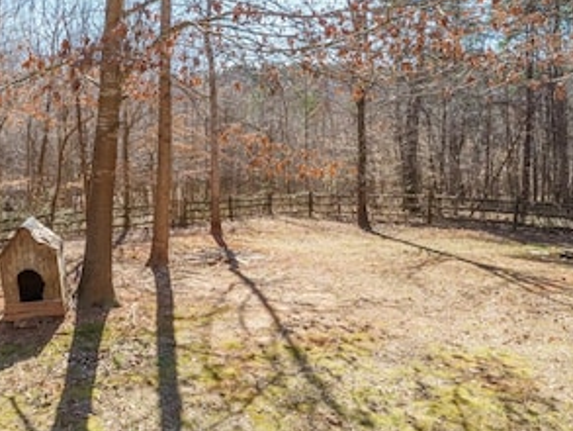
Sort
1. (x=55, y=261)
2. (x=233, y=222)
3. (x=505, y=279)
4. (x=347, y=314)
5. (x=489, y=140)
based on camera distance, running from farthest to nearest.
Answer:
(x=489, y=140) > (x=233, y=222) > (x=505, y=279) > (x=347, y=314) > (x=55, y=261)

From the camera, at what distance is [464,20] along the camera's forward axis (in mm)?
5710

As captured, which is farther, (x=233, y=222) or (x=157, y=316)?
(x=233, y=222)

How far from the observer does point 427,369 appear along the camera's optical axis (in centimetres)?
642

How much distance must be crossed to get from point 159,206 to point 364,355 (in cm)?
473

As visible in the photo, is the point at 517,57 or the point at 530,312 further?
the point at 530,312

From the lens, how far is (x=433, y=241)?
15.4 meters

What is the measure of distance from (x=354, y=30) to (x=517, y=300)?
5.74 metres

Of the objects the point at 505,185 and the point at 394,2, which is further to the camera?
the point at 505,185

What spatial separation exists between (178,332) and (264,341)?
1.02 m

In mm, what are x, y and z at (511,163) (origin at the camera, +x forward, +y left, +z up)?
(28551, -9875, 2548)

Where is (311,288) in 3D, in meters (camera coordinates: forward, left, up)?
(9.58, -0.32, -1.11)

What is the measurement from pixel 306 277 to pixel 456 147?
20412mm

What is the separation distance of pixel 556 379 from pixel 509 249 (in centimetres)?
852

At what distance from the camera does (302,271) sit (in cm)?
1085

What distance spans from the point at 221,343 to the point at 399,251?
7721 millimetres

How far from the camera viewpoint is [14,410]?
16.1 feet

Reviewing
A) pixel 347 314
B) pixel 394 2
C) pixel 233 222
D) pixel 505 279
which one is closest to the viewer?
pixel 394 2

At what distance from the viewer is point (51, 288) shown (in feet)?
22.4

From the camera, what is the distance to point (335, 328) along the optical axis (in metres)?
7.54

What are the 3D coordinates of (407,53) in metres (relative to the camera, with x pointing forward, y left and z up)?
(5.61, -1.11, 1.54)

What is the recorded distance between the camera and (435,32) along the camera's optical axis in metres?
5.48

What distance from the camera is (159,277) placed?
30.9 feet
